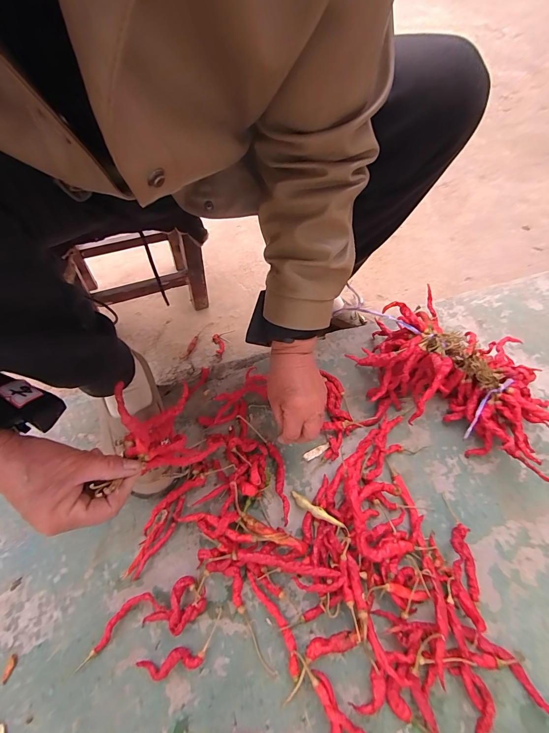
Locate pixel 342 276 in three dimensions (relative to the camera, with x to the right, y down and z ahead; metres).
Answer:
(0.074, -0.098, 0.351)

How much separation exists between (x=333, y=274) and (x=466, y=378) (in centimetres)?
25.9

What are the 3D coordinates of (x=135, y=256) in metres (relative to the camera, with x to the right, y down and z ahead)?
(-0.344, -0.272, 0.792)

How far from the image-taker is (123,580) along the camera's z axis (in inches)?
14.28

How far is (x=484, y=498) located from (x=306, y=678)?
296 millimetres

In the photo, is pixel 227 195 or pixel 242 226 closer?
pixel 227 195

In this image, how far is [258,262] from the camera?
2.590 ft

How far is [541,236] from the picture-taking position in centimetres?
85.6

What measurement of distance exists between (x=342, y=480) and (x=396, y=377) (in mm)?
159

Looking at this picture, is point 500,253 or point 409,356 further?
point 500,253

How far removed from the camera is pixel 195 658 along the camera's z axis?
32.4 cm

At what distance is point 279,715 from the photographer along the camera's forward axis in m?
0.310

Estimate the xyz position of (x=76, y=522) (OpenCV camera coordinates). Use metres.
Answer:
(-0.155, 0.122, 0.250)

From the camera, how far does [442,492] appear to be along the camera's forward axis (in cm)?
42.0

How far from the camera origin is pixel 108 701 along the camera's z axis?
1.031 feet

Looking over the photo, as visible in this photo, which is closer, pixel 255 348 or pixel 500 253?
pixel 255 348

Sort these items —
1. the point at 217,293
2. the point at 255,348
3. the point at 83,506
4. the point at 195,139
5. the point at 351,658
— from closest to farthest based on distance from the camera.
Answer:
the point at 195,139 → the point at 83,506 → the point at 351,658 → the point at 255,348 → the point at 217,293

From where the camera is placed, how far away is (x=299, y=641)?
1.117 ft

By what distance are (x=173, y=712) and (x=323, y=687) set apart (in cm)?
14.8

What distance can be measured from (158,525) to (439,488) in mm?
360

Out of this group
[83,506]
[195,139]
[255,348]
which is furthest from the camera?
[255,348]

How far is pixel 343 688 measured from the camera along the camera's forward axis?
321 millimetres

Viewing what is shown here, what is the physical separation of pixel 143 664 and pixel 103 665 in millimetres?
43
